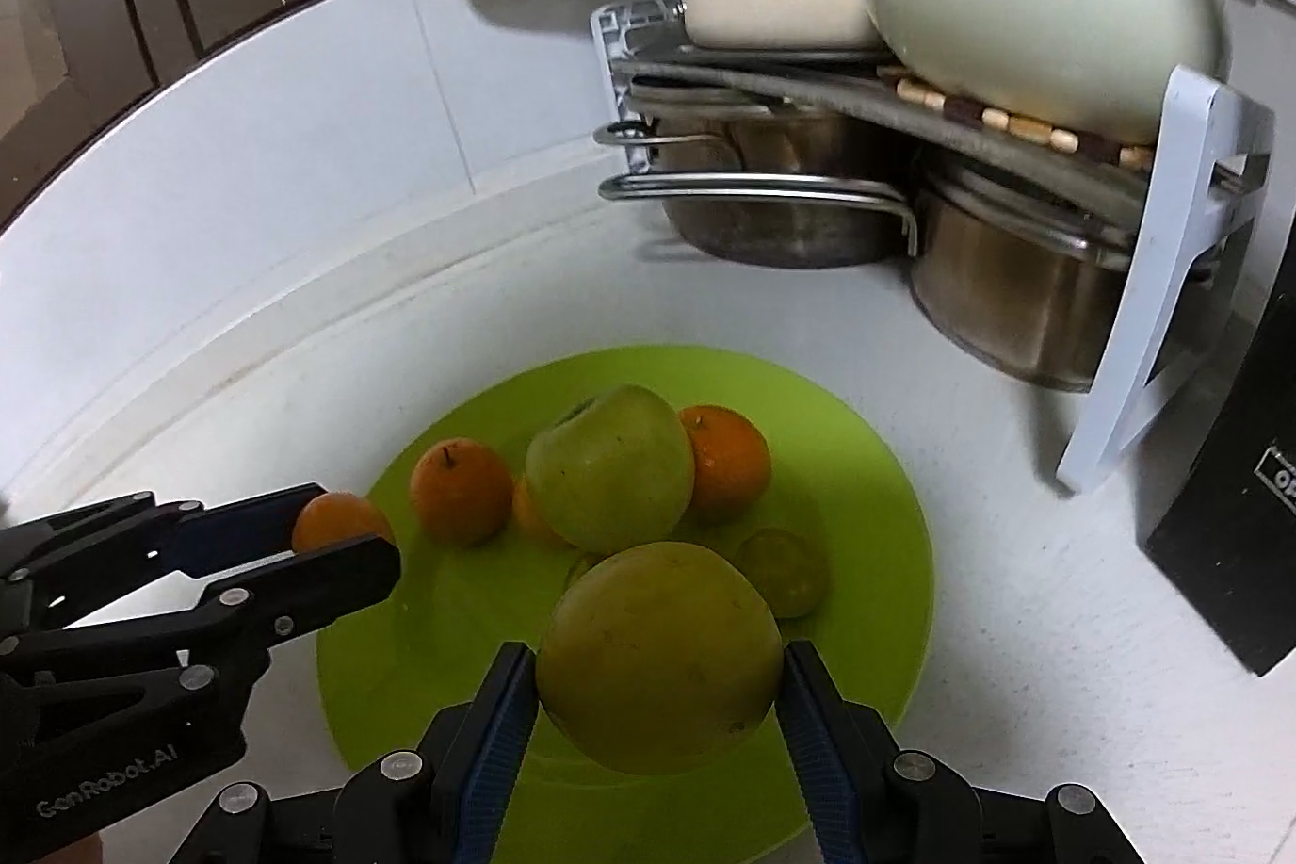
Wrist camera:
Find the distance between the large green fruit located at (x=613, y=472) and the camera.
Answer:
I'd estimate 6.1 inches.
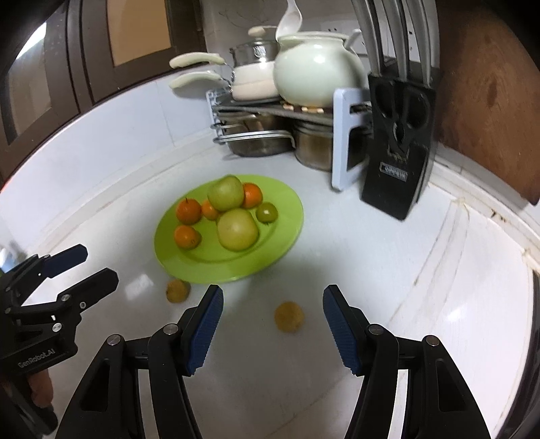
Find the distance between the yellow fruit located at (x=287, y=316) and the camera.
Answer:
I'd estimate 6.9 inches.
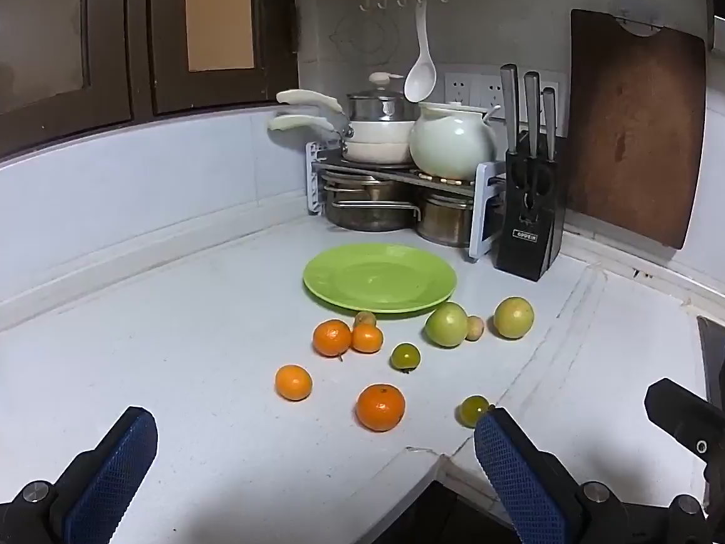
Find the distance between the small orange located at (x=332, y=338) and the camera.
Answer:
I'd estimate 15.8 inches.
